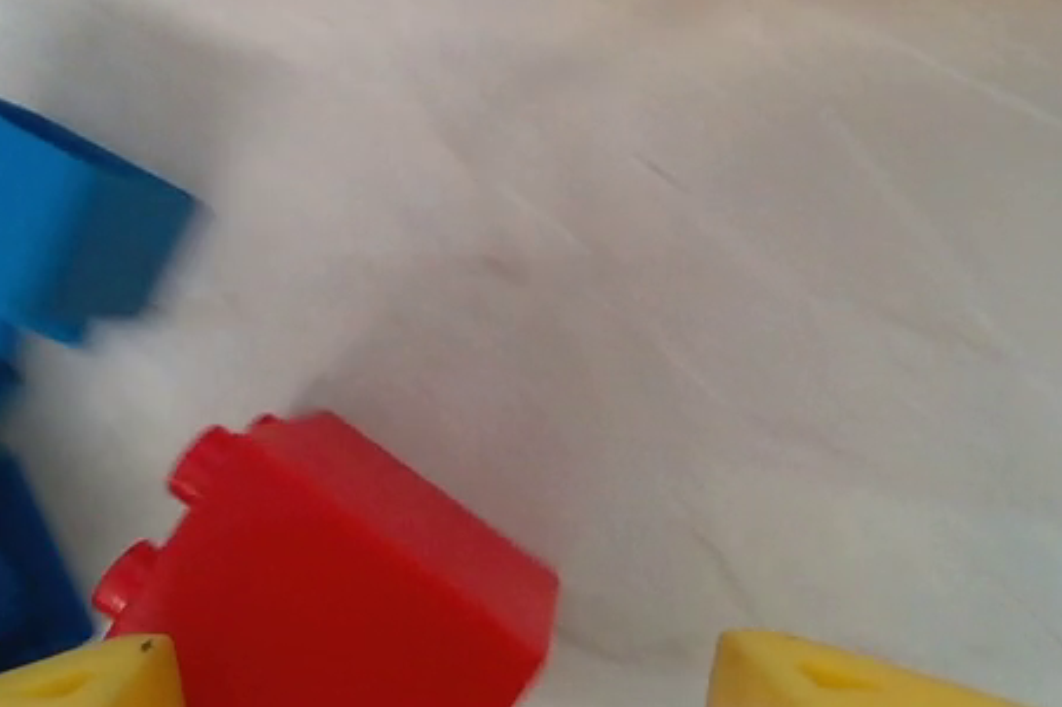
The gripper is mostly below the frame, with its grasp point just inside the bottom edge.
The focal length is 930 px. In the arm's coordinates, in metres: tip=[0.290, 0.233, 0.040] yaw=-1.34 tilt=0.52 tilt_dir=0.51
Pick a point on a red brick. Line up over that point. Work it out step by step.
Red brick: at (337, 625)
Where the gripper would land: (444, 682)
Offset right in the picture ≈ -0.010 m
Offset up in the picture ≈ 0.006 m
Picture right, in the arm's axes = (cos(yaw), sin(yaw)) = (cos(-1.34), sin(-1.34)) = (0.229, -0.973)
Picture up, in the arm's axes = (-sin(yaw), cos(yaw)) = (0.973, 0.229)
Move = offset right × picture right + offset up × picture up = -0.010 × (0.229, -0.973) + 0.006 × (0.973, 0.229) = (0.004, 0.011) m
Target = tip + move = (0.290, 0.233) + (0.004, 0.011) = (0.294, 0.244) m
Length of the move = √(0.004² + 0.011²) = 0.012 m
Lined up before moving (within 0.02 m)? 0.012 < 0.02, so yes
